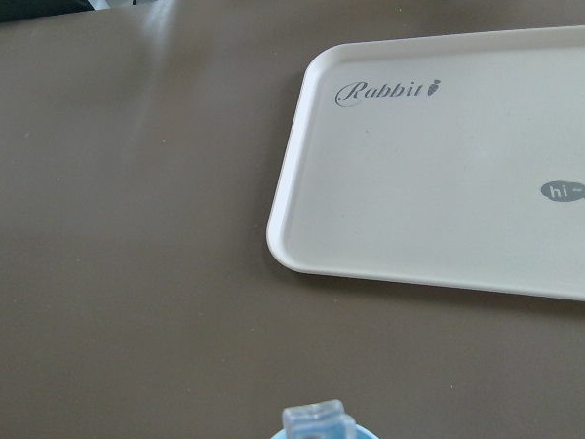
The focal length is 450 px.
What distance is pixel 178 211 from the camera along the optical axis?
393mm

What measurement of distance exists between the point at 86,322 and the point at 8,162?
0.794ft

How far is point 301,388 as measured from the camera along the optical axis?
29.5 cm

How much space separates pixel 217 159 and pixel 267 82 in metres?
0.093

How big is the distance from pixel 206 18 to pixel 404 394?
43.9cm

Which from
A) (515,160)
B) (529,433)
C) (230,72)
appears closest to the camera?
(529,433)

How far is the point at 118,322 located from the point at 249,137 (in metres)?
0.193

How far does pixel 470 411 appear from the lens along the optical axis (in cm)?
26.3

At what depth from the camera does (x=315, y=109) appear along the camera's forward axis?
399 mm

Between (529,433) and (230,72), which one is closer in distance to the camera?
(529,433)

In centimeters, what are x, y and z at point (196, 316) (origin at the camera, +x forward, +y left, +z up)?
(34.2, 7.3, -7.4)

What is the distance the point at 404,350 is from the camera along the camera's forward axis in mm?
289

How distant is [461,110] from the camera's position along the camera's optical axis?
35.7cm

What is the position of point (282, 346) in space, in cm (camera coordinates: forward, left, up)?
(31.2, 0.7, -8.8)

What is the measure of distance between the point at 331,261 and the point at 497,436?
14.7cm

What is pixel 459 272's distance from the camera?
300 millimetres

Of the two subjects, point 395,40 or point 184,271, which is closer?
point 184,271

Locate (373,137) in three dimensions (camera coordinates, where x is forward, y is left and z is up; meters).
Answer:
(0.369, -0.066, 0.067)

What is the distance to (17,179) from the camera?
47.7cm

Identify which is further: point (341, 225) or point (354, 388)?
point (341, 225)

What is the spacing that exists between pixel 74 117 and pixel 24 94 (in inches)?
4.25

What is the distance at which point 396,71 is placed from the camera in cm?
39.3

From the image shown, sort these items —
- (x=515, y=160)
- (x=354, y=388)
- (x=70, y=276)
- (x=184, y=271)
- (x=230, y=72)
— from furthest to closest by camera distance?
1. (x=230, y=72)
2. (x=70, y=276)
3. (x=184, y=271)
4. (x=515, y=160)
5. (x=354, y=388)
